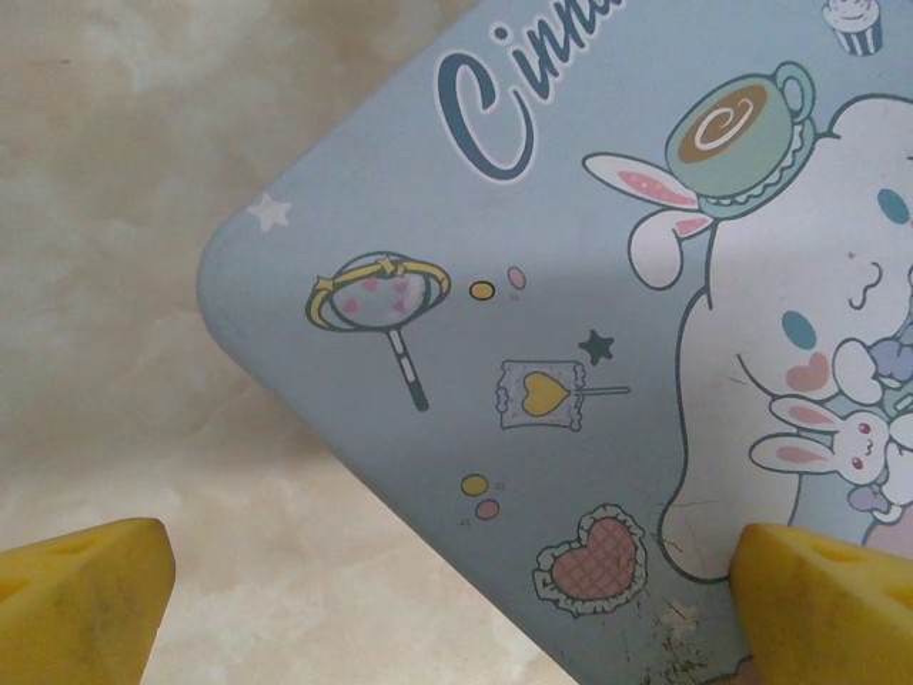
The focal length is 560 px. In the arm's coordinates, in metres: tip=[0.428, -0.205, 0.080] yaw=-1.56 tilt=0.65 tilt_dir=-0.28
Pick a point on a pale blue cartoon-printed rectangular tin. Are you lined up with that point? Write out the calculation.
Pale blue cartoon-printed rectangular tin: at (578, 293)
Going straight down, the gripper lands at: (451, 552)
Gap right in the picture ≈ 0.018 m
Gap up in the picture ≈ 0.043 m
Picture right, in the arm's axes = (cos(yaw), sin(yaw)) = (cos(-1.56), sin(-1.56)) = (0.011, -1.000)
Picture up, in the arm's axes = (-sin(yaw), cos(yaw)) = (1.000, 0.011)
Move = gap right × picture right + gap up × picture up = 0.018 × (0.011, -1.000) + 0.043 × (1.000, 0.011) = (0.043, -0.018) m
New position = tip + move = (0.428, -0.205) + (0.043, -0.018) = (0.471, -0.223) m
Distance to move = √(0.043² + (-0.018)²) = 0.047 m
Lined up (within 0.02 m)? 0.047 ≥ 0.02, so no
